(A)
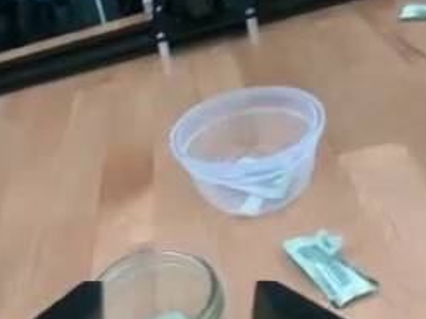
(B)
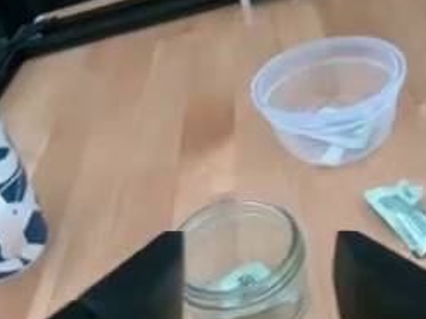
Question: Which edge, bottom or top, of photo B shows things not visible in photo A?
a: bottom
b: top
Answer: a

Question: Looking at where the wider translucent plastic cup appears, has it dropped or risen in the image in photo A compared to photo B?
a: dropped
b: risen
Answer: a

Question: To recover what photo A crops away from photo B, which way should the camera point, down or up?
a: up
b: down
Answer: b

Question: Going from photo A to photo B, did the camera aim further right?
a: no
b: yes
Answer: a

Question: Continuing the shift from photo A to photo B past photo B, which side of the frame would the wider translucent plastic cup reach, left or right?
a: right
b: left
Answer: a

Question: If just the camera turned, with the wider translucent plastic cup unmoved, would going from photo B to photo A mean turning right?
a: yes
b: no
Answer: a

